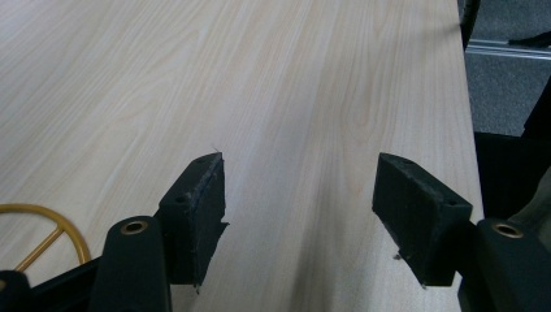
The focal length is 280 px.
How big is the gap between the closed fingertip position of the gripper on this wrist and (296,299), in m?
0.069

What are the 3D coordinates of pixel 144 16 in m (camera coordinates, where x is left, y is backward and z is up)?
(0.140, -0.300, 0.150)

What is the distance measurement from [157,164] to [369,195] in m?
0.140

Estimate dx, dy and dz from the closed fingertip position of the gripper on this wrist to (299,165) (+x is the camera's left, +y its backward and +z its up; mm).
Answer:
(-6, -68, 1)

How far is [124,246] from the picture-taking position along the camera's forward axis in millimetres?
62

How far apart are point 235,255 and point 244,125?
9.1cm

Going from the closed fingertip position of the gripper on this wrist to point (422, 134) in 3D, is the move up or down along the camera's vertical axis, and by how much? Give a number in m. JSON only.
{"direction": "up", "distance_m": 0.022}

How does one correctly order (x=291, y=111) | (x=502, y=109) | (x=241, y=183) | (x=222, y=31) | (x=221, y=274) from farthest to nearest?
(x=502, y=109)
(x=222, y=31)
(x=291, y=111)
(x=241, y=183)
(x=221, y=274)

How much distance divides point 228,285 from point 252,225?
34 mm

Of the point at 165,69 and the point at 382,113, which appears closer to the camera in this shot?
the point at 382,113

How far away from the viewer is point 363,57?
0.758 feet

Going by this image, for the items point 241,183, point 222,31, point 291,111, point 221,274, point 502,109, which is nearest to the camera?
point 221,274

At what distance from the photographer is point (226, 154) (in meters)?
0.192

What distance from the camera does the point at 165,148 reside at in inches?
7.86

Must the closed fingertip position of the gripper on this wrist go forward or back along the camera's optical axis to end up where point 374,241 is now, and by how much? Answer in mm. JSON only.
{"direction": "forward", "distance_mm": 38}

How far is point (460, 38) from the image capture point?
9.19 inches

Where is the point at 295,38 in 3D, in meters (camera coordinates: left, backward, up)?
(-0.018, -0.254, 0.106)

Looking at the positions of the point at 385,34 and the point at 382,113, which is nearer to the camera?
the point at 382,113

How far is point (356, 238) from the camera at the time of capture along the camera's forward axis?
15.3cm

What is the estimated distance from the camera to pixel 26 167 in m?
0.203

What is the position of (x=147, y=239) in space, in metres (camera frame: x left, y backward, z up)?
(0.029, -0.064, -0.019)

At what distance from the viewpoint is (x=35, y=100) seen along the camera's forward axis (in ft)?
0.794

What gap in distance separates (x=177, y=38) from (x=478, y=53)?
1.283 meters

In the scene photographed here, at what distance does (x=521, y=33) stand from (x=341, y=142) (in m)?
1.465

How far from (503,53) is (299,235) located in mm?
1378

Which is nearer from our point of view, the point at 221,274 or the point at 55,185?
the point at 221,274

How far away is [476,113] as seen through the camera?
97.7 centimetres
